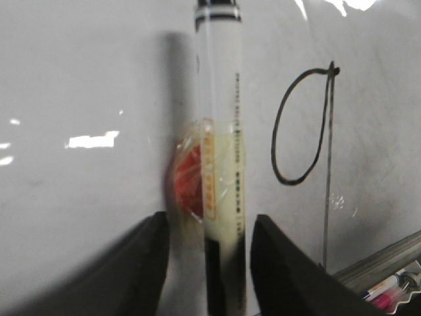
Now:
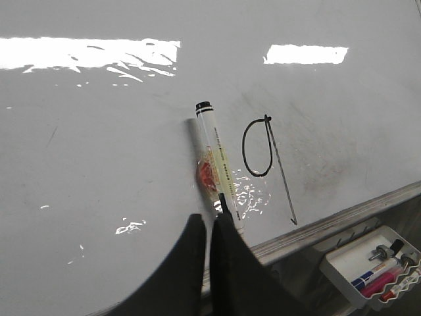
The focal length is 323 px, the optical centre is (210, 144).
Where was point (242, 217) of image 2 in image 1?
hidden
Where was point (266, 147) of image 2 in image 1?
[315, 127]
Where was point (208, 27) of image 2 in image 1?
out of view
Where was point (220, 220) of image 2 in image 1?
on the gripper
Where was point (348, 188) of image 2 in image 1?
[404, 210]
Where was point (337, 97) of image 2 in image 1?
out of view
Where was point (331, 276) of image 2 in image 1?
hidden
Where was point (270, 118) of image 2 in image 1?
[337, 70]
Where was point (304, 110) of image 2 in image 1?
[389, 70]
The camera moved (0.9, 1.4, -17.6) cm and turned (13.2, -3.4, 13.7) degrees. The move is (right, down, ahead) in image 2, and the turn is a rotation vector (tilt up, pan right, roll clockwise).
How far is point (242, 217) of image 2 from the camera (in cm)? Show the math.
In image 1: hidden, so can't triangulate
Depth ≈ 30.9 cm
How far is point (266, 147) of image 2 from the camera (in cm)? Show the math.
In image 1: (315, 127)
Lens distortion: small
Corrected for the turn = (315, 127) rotated by (-13.2, 3.4, -13.7) degrees = (339, 174)
Disparity in x = 339 − 266 = 73 px
Pixels from centre = 339 − 210 = 129 px
Depth = (focal length × move right − pixels from centre × move ahead) ÷ disparity = (323 × 0.9 − 129 × (-17.6)) ÷ 73 = (290.7 − (-2270.4)) ÷ 73 = 2561.1 ÷ 73 = 35.1 cm
